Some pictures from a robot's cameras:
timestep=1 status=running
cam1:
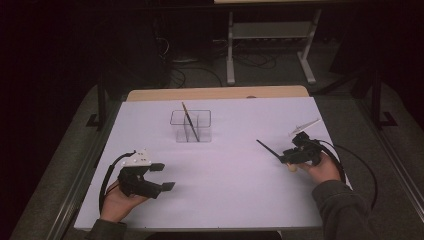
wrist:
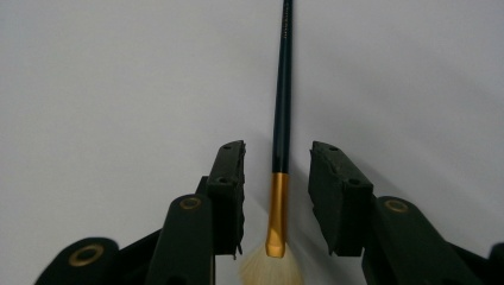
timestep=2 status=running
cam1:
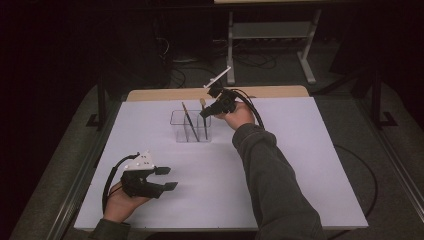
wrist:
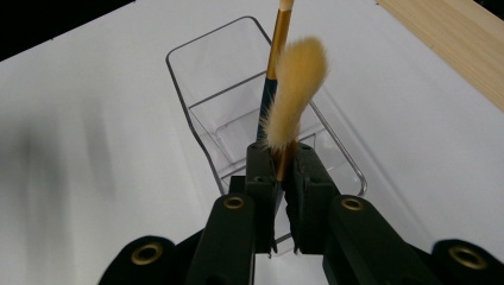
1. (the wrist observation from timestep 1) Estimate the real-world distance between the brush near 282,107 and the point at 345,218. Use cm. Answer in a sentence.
It's about 7.3cm.
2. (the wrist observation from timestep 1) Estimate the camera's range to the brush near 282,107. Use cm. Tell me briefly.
13.1cm, roughly.
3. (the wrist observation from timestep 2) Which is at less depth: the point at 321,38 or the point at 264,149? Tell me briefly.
The point at 264,149, I think.
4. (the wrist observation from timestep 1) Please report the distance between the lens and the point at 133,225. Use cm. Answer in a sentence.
Its depth is about 13.1cm.
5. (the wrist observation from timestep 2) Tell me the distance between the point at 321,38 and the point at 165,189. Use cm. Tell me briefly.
Roughly 22.3cm.
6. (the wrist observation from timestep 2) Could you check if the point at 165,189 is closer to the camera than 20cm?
No
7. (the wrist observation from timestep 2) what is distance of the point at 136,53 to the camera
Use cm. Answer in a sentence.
The point at 136,53 sits about 31.8cm away.
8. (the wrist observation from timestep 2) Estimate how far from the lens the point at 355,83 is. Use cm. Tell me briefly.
Close to 24.8cm.
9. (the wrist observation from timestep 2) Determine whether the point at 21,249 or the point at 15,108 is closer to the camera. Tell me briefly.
Going with the point at 21,249.
